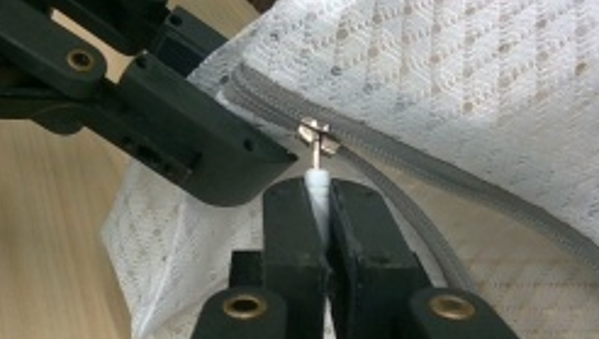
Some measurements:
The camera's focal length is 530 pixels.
How far is the spot at pixel (597,286) from me, looking through this camera?
(A) 13.6 centimetres
(B) 8.1 centimetres
Answer:
A
Depth of the spot at pixel (558,291) from the viewer?
(A) 28.4 centimetres
(B) 3.2 centimetres
(C) 6.6 centimetres
(D) 13.7 centimetres
Answer:
D
Guess how far the spot at pixel (256,59) is from the lens.
(A) 5.9 centimetres
(B) 10.7 centimetres
Answer:
B
does the spot at pixel (157,169) exceed 20 centimetres in distance from the camera
(A) Yes
(B) No
Answer:
B
how far between the spot at pixel (361,142) and the spot at pixel (558,291)
(A) 14.0 centimetres
(B) 27.0 centimetres
(C) 7.3 centimetres
Answer:
C
distance camera the spot at pixel (122,123)
(A) 19.9 centimetres
(B) 10.5 centimetres
(C) 71.0 centimetres
(D) 37.6 centimetres
Answer:
B
the camera and the spot at pixel (361,142) more than 25 centimetres apart?
(A) Yes
(B) No
Answer:
B
Depth estimate for the spot at pixel (393,103), please.
(A) 2.6 centimetres
(B) 5.4 centimetres
(C) 11.3 centimetres
Answer:
C
